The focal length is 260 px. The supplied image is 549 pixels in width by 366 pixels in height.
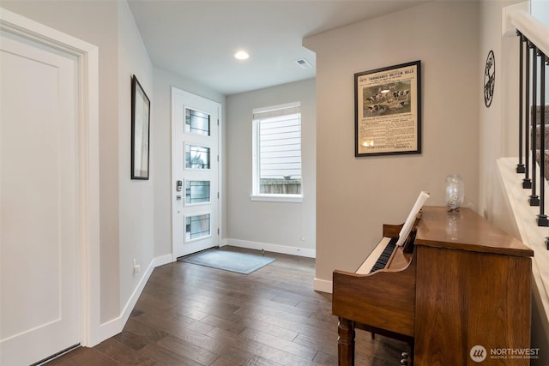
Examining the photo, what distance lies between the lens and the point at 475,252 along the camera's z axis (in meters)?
0.87

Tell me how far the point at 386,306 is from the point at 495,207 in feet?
3.61

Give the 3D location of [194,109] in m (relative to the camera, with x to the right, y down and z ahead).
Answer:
(-1.28, -1.17, 4.21)

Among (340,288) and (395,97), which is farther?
(395,97)

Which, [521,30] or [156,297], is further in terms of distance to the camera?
[156,297]

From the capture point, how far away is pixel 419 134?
7.67 ft

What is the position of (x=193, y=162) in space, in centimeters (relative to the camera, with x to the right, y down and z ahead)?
(-130, -33, 424)

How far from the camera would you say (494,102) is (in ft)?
5.57

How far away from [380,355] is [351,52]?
2.60 m

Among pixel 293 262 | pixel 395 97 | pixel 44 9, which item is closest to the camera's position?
pixel 44 9

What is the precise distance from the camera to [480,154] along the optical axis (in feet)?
6.86

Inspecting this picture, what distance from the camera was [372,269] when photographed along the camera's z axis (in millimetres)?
1459

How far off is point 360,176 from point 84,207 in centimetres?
233

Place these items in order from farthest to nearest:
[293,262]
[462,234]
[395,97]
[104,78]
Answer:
[293,262] > [395,97] > [104,78] > [462,234]

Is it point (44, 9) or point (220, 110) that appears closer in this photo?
point (44, 9)

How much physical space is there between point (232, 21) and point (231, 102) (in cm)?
230

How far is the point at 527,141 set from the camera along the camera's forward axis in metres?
1.16

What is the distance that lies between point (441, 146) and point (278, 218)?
8.77ft

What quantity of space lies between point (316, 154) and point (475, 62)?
1.52 m

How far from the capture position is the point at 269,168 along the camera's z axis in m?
4.55

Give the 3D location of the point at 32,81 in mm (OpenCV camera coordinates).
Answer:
(-1521, -635, 1661)

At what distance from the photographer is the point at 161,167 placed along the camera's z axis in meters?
3.73

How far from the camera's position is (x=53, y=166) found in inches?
69.4
